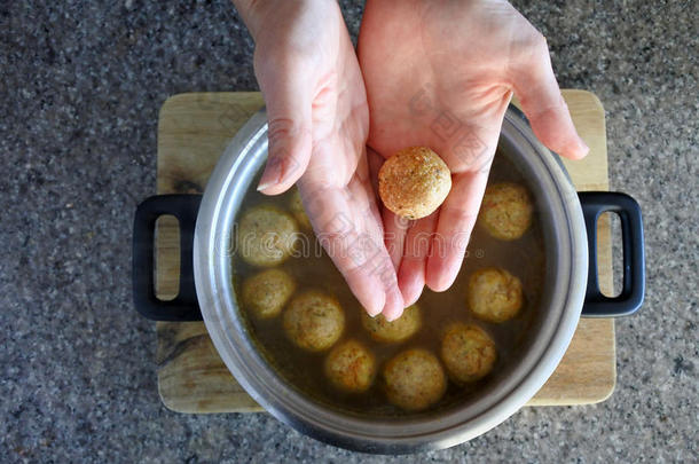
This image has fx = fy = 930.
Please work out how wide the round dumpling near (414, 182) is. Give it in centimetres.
About 4.3 centimetres, judging by the image.
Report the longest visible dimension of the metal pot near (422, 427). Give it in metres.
Looks like 0.313 metres.
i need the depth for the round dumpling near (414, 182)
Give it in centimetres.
Around 57.0 centimetres.
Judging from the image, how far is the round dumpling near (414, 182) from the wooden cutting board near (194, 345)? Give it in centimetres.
My estimate is 20.4 centimetres.
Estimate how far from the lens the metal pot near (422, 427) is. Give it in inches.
Maybe 22.5 inches.
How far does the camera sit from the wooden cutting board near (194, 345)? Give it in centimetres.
Depth: 65.6 centimetres.
